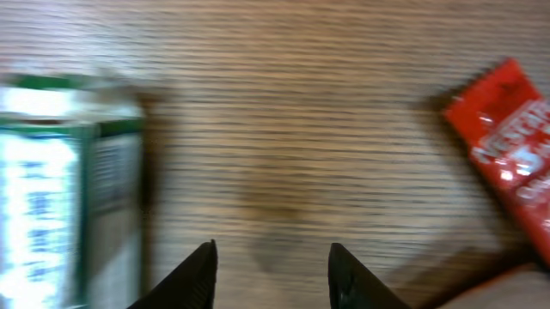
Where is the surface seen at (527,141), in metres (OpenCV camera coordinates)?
(0.082, -0.004, 0.089)

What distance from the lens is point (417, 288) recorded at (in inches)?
4.50

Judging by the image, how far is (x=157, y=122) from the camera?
0.10 meters

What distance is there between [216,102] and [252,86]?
0.55 inches

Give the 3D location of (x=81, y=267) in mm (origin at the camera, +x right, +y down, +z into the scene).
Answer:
(-60, 36, 86)

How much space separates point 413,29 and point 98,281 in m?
0.13

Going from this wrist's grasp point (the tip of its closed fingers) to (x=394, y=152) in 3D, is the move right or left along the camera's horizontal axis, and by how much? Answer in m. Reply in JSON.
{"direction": "right", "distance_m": 0.045}

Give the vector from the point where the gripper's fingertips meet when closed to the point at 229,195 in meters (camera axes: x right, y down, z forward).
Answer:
(-0.016, -0.019, 0.014)

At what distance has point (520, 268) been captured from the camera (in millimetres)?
109

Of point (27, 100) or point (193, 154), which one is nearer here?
point (27, 100)

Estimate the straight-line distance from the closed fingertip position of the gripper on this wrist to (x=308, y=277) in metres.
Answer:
0.03

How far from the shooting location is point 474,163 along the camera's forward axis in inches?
3.98

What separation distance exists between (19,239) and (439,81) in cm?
14.2

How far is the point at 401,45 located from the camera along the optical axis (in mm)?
93

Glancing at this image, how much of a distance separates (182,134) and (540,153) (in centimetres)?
12.1

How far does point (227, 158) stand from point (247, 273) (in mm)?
50

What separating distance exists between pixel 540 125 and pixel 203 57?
0.371ft

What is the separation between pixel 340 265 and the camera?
77 mm

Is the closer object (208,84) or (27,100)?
(27,100)

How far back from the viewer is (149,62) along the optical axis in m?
0.10

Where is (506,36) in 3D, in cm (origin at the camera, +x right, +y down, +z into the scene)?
(7.7, -3.9, 9.1)

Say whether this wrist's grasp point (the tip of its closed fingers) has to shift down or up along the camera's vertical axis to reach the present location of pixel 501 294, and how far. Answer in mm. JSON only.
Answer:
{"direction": "down", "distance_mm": 20}

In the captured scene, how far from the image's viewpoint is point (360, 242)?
11.1cm

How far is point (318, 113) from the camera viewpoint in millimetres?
100
